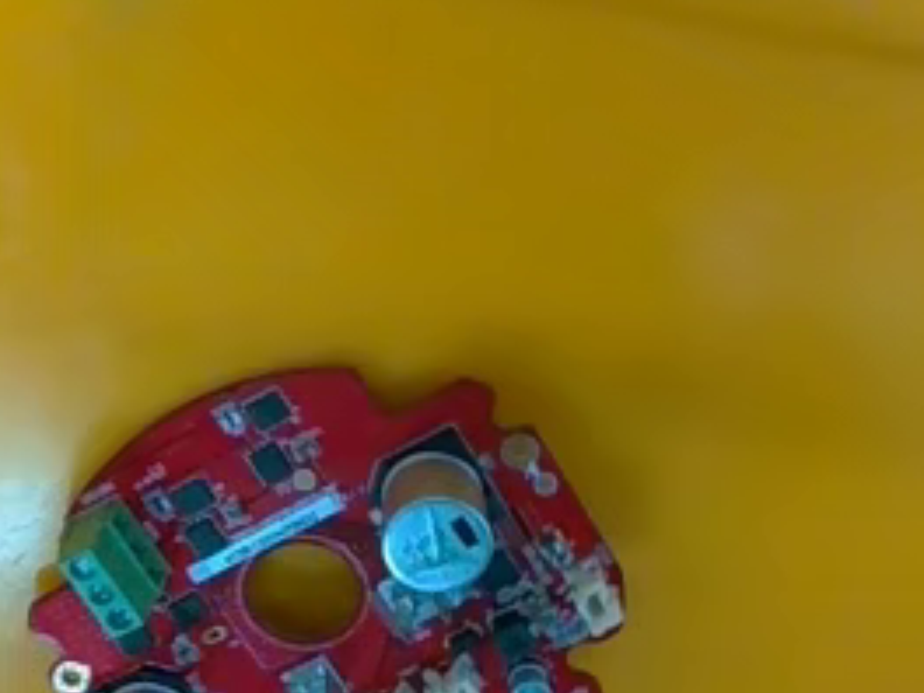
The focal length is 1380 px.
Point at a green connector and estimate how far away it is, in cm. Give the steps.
Pixel: (117, 572)
Edge pixels: (80, 520), (150, 616)
Apparent span = sqrt((150 - 80)^2 + (616 - 520)^2) = 119 px
Real span ≈ 1.8 cm
Distance from the camera = focal length * real span / apparent span = 1380 * 1.8 / 119 = 20.9 cm
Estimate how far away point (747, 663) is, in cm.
24.1
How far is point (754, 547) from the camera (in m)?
0.229
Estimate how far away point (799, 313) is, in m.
0.210
